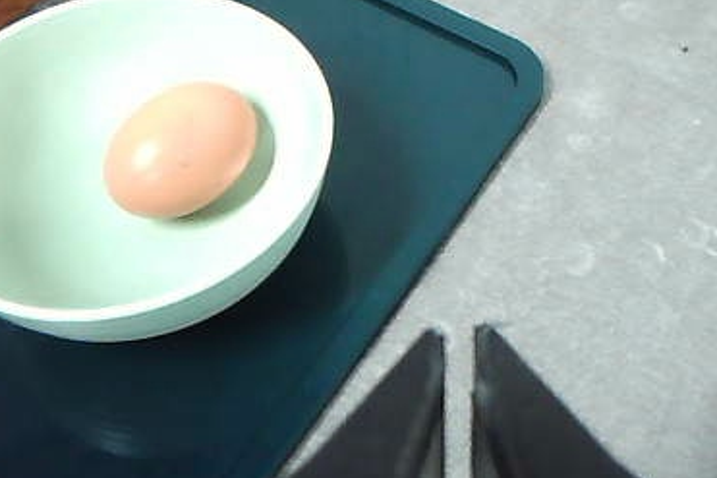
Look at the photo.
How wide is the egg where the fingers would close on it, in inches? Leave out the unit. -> 2.2
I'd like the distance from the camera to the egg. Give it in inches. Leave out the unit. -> 12.1
